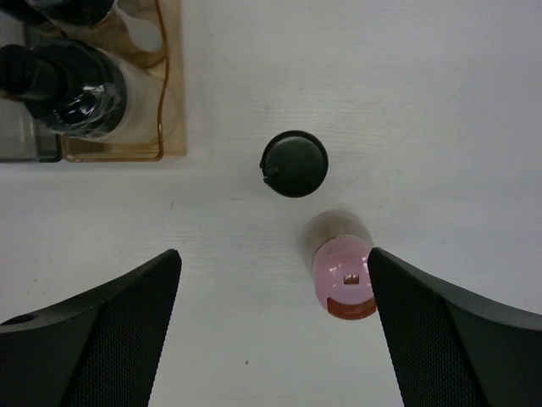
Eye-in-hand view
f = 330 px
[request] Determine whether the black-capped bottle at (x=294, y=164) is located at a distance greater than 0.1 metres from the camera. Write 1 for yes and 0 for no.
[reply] 1
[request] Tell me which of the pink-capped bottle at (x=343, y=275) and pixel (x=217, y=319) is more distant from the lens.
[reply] pixel (x=217, y=319)
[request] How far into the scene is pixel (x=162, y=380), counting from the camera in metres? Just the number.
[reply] 0.348
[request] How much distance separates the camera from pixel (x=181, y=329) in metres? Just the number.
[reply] 0.338
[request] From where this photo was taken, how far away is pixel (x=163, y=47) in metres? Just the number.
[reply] 0.281
